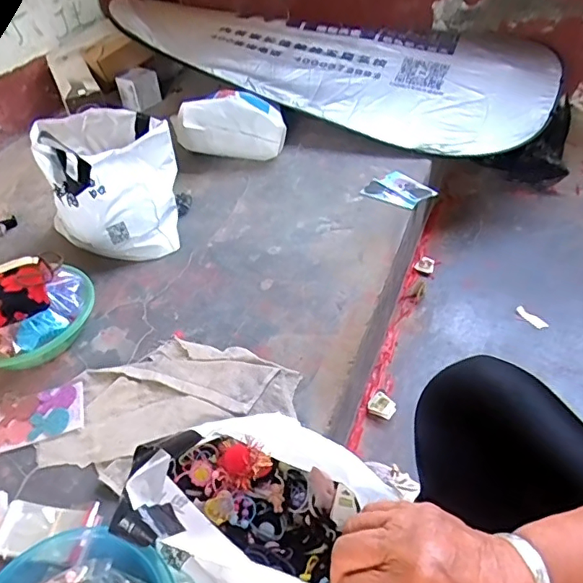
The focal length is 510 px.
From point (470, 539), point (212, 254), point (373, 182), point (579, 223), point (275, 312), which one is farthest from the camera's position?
point (579, 223)

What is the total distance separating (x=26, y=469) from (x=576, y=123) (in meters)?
2.030

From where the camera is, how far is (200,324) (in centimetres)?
95.8

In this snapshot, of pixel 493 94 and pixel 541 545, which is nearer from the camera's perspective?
pixel 541 545

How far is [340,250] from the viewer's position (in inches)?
43.36

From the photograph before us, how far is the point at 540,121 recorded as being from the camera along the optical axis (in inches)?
57.16

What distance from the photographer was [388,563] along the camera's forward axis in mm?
272

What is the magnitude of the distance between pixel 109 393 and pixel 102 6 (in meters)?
1.624

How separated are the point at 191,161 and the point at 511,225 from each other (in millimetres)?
928

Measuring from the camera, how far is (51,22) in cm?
168.0

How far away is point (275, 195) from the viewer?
1295mm

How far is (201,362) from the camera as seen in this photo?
0.875 meters

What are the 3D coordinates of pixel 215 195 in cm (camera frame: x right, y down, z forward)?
(-19.2, -24.3, 129.6)

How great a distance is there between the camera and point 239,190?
1.317 metres

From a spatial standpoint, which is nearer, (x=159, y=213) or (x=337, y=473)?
(x=337, y=473)

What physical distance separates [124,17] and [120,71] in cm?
16.6

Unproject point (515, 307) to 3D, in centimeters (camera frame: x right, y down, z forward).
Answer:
(52.8, 3.8, 121.1)

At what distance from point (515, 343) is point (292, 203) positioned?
0.604 meters

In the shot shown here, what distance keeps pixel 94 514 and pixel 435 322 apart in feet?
2.654

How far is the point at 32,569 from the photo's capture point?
2.034 feet

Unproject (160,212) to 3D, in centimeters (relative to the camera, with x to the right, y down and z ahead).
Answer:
(-28.9, -17.4, 113.2)

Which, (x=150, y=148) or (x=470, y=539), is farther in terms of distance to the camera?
(x=150, y=148)

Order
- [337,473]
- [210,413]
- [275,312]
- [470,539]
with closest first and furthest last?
[470,539]
[337,473]
[210,413]
[275,312]
